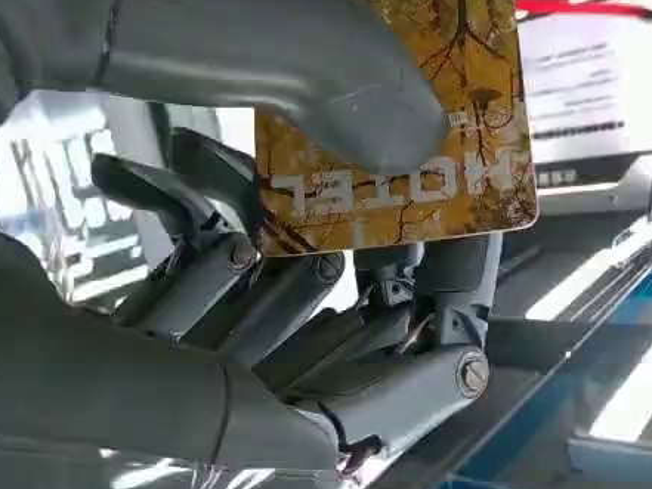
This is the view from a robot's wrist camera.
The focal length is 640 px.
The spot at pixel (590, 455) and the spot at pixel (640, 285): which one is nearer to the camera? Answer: The spot at pixel (590, 455)
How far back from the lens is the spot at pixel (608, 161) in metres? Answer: About 6.42 m
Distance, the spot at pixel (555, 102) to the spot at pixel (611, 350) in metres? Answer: About 3.89 m
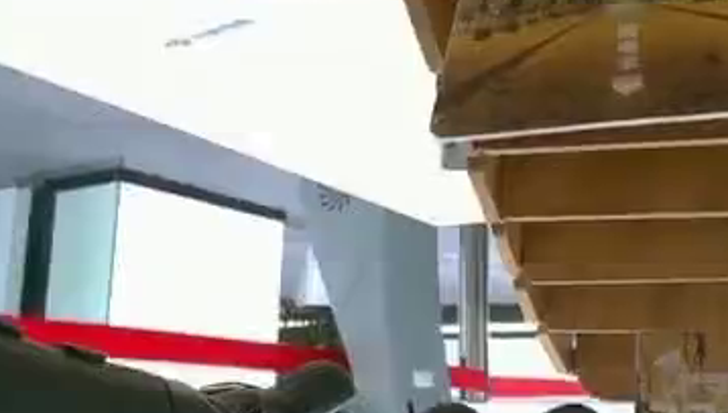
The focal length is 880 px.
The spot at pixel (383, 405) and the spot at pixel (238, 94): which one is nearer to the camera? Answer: The spot at pixel (238, 94)
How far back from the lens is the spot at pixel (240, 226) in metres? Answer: About 4.09 m
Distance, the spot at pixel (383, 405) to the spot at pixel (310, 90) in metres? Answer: About 1.14 m
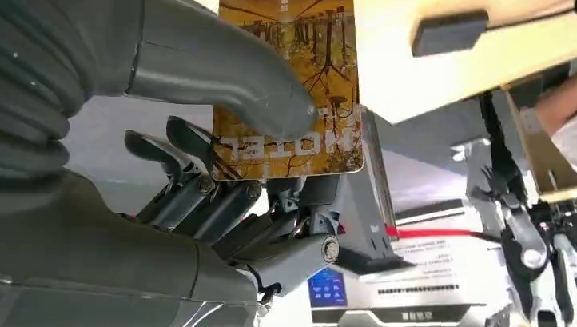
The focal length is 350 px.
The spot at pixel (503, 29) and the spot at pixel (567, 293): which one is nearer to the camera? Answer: The spot at pixel (503, 29)
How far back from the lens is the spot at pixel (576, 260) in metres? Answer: About 3.18 m
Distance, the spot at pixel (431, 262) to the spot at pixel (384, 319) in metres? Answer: About 1.54 m
